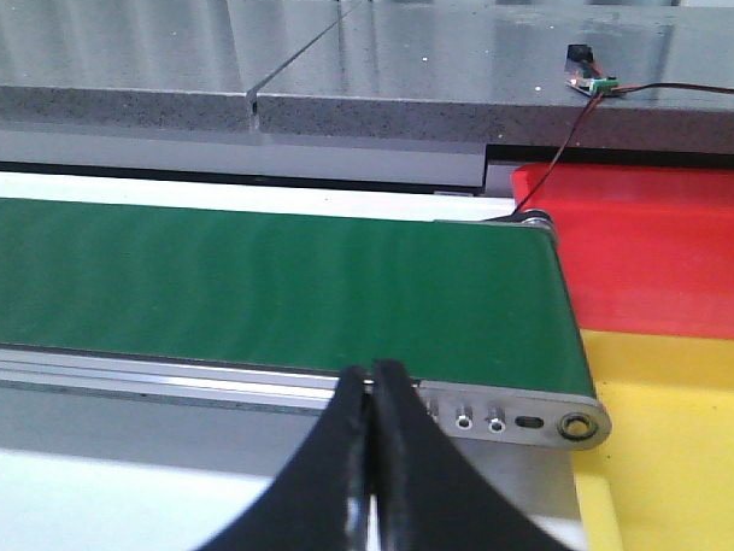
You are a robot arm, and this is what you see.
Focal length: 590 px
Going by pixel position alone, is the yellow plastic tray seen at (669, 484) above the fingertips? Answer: No.
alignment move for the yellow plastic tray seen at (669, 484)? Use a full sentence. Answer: Lining the jaws up with the yellow plastic tray requires a translation of 0.143 m right and 0.139 m down.
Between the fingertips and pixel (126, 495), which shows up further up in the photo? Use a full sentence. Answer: The fingertips are further up in the photo.
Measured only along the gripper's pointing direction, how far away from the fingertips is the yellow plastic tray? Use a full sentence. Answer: The approach depth from the fingertips to the yellow plastic tray is about 0.136 m.
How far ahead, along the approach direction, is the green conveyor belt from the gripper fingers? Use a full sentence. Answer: To be level with the green conveyor belt, the gripper must still advance 0.184 m.
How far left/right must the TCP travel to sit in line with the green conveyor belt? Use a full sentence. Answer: The TCP must translate sideways to align with the green conveyor belt, by 0.045 m right.
